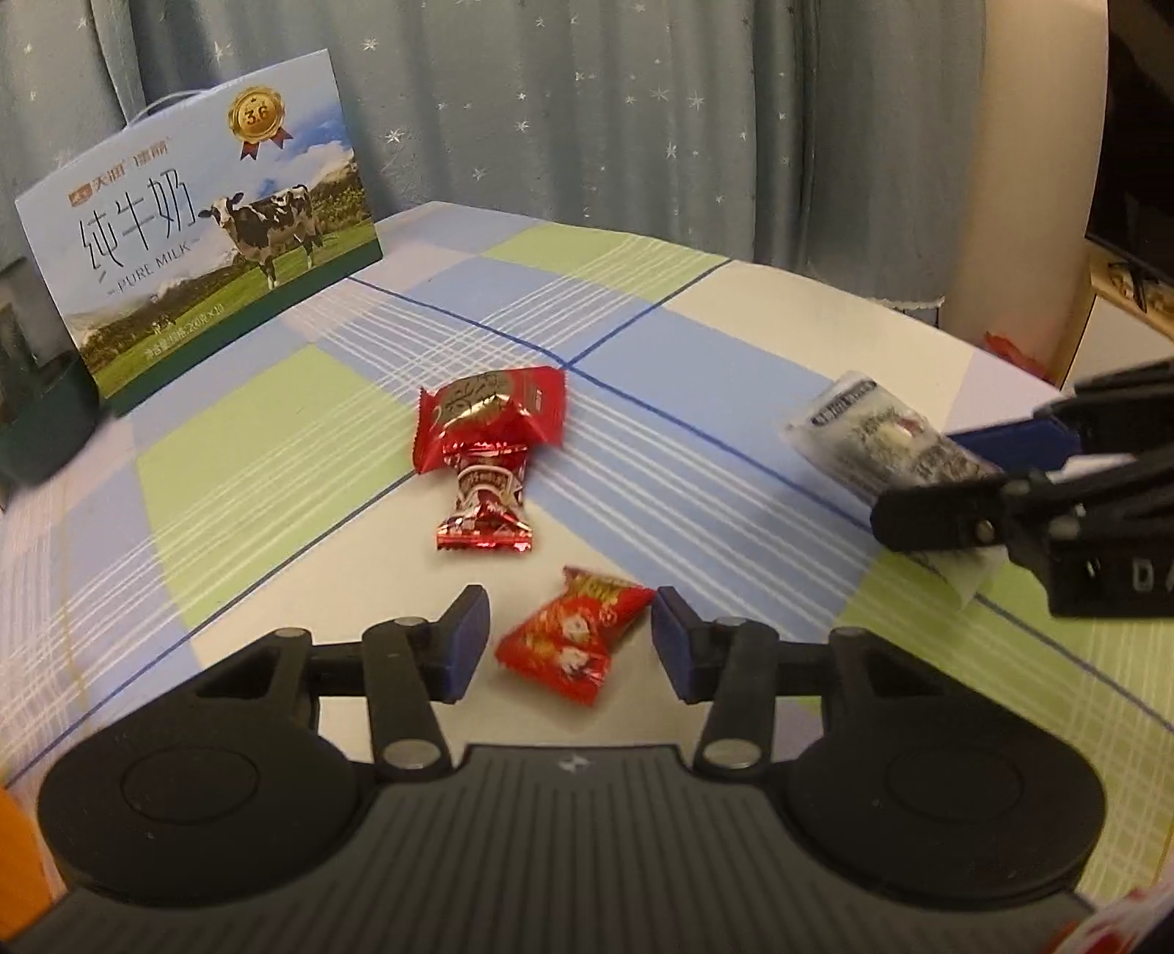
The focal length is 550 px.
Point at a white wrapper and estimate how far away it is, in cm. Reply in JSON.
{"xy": [862, 435], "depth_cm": 15.1}
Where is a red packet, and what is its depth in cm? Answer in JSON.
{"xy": [495, 409], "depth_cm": 21.7}
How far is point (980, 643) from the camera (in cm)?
13.8
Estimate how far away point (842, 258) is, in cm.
105.9
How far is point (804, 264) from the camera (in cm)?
120.7
